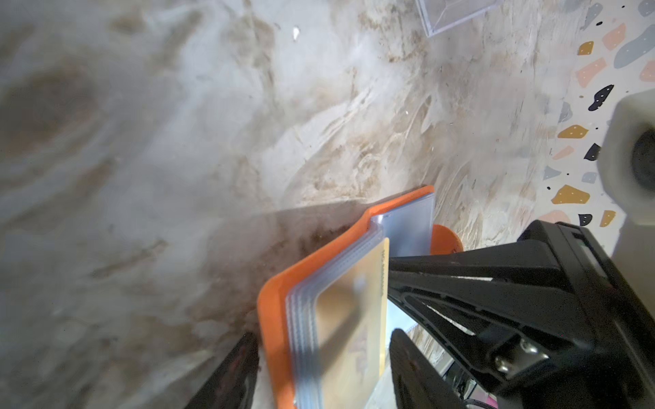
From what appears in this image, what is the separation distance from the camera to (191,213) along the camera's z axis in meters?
0.072

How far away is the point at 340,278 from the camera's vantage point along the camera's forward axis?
88 millimetres

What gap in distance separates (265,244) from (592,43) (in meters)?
0.717

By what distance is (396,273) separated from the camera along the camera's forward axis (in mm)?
127

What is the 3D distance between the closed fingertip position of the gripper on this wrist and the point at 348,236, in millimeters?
45

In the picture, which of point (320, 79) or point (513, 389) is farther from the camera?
point (513, 389)

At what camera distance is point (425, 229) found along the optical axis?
0.159 meters

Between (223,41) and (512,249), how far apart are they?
153 mm

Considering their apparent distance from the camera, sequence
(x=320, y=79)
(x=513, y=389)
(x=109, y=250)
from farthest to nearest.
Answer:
(x=513, y=389)
(x=320, y=79)
(x=109, y=250)

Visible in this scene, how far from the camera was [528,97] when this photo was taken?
0.913 feet

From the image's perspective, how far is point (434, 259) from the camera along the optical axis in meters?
0.127

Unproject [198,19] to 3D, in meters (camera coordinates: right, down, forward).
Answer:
(-0.034, -0.050, 0.063)

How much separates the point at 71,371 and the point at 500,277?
6.68 inches

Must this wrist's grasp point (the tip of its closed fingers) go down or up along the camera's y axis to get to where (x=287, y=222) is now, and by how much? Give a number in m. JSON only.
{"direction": "up", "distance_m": 0.048}

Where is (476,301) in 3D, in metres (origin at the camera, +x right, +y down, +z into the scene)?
(0.070, 0.037, 0.104)

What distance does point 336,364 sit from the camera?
95 millimetres

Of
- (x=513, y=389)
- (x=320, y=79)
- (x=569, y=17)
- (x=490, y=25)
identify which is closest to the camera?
(x=320, y=79)

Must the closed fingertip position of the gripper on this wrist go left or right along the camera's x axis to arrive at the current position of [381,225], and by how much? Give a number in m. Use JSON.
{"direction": "right", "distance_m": 0.030}

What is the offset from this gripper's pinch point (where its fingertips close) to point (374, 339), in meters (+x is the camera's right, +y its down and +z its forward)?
(0.028, 0.010, 0.026)

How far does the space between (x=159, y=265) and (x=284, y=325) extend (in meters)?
0.043

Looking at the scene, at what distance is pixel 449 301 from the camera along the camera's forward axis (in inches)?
4.47

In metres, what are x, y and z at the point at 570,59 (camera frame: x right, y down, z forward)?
(0.414, -0.243, 0.384)

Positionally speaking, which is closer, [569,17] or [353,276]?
[353,276]

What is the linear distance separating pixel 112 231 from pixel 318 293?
6.1 centimetres

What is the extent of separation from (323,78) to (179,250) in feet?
0.258

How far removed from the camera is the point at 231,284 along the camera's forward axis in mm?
86

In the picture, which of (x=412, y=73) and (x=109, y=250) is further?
(x=412, y=73)
